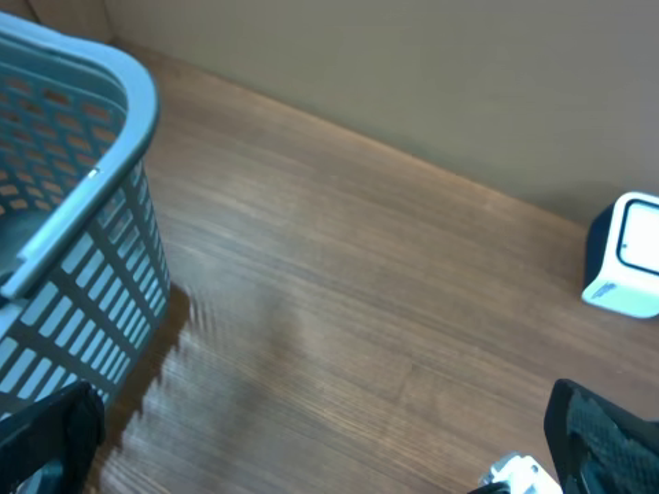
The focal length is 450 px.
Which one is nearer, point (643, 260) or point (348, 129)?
point (643, 260)

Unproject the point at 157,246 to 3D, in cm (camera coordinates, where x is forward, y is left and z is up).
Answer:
(38.9, 15.1, 0.1)

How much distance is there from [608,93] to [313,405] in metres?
0.453

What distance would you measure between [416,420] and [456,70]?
1.310ft

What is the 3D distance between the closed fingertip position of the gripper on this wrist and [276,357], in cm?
40.4

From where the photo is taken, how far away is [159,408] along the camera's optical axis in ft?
1.477

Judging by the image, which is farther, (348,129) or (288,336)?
(348,129)

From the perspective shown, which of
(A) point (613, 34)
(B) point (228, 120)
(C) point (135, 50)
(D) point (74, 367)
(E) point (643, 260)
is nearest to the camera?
(D) point (74, 367)

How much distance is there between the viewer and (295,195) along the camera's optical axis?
0.596m

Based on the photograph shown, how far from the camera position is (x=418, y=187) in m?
0.616

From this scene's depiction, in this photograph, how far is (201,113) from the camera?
66.0 cm

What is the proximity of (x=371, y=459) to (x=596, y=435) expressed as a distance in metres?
0.405

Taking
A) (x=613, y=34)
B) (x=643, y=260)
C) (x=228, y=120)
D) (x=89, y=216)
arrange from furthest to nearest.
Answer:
(x=228, y=120) → (x=643, y=260) → (x=613, y=34) → (x=89, y=216)

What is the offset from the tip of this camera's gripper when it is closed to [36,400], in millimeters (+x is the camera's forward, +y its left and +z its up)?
(190, 190, -66)

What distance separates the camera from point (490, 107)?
21.50 inches

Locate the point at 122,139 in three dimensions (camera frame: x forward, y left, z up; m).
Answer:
(0.259, 0.121, 0.063)

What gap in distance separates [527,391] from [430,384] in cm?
10.8

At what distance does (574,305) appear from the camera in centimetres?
54.2

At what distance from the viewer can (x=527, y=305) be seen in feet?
1.763

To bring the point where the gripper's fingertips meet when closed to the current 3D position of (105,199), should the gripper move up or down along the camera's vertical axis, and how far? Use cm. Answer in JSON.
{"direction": "up", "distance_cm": 6.0}

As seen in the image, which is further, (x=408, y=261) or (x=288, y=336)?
(x=408, y=261)

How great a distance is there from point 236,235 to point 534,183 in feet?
1.326

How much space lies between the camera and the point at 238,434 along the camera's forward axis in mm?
444

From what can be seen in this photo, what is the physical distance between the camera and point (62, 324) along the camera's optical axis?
283 millimetres

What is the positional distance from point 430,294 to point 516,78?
265 millimetres

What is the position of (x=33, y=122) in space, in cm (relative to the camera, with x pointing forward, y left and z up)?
(37.1, 25.1, 10.5)

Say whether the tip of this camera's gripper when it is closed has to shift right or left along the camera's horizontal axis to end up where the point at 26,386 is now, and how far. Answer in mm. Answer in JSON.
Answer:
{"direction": "left", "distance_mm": 185}
